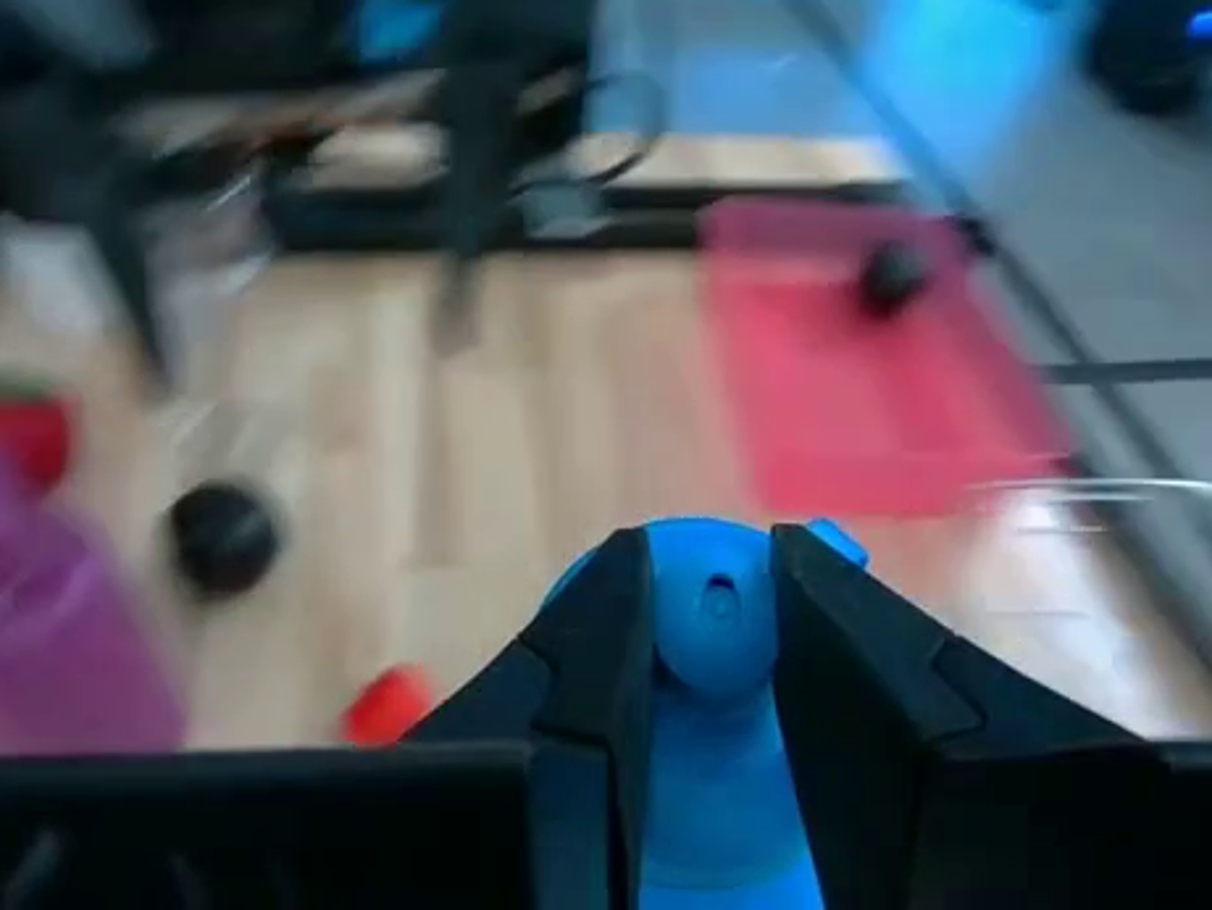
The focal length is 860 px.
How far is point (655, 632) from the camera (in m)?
0.096
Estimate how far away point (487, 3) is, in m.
0.226
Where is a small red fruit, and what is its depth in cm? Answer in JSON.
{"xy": [3, 414], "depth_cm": 42.8}
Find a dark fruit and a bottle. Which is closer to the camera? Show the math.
Dark fruit: pixel (224, 537), depth ≈ 41.4 cm
Bottle: pixel (3, 632), depth ≈ 27.2 cm
Comparison: 27.2 < 41.4
Closer: bottle
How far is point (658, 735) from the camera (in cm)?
9.8
